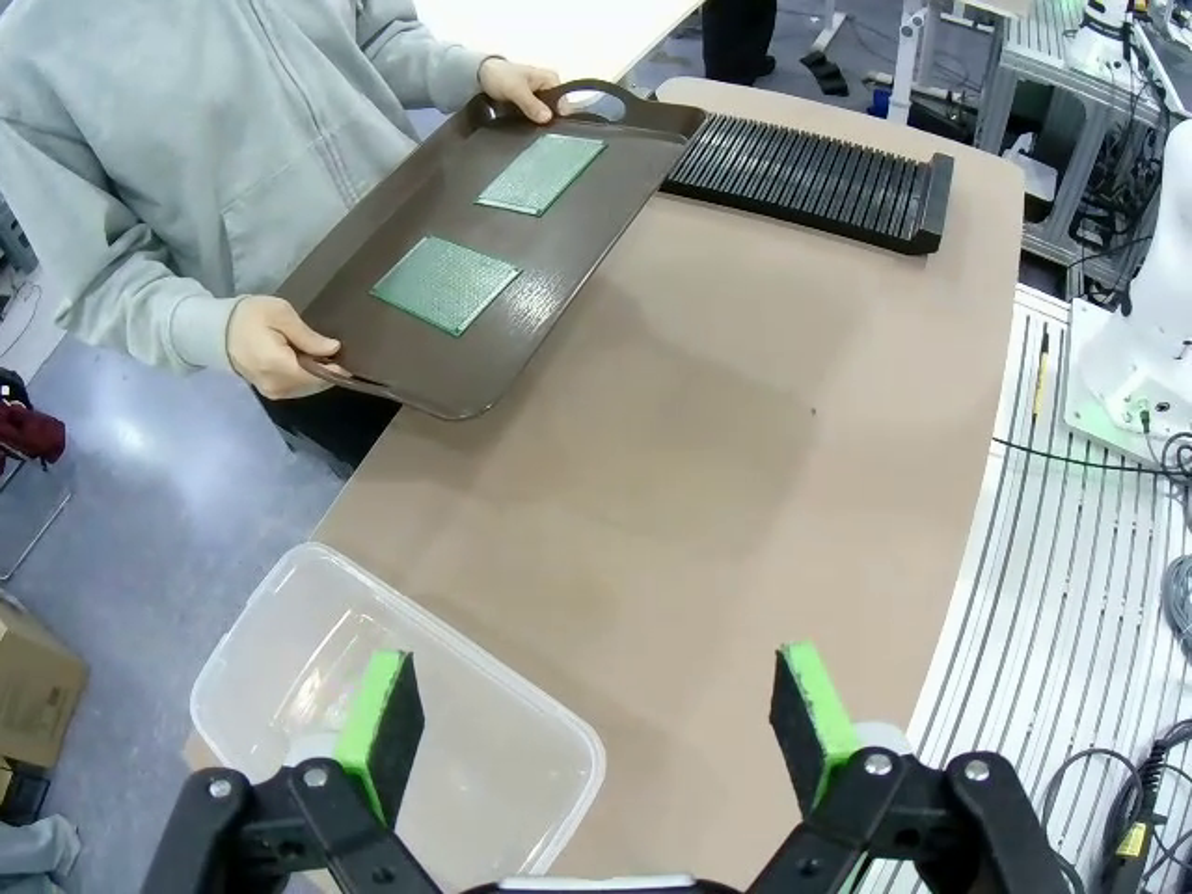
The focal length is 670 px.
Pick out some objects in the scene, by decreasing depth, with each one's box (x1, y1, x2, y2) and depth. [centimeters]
- black slotted rack: [661, 115, 954, 255], 77.3 cm
- clear plastic container: [190, 544, 605, 890], 51.5 cm

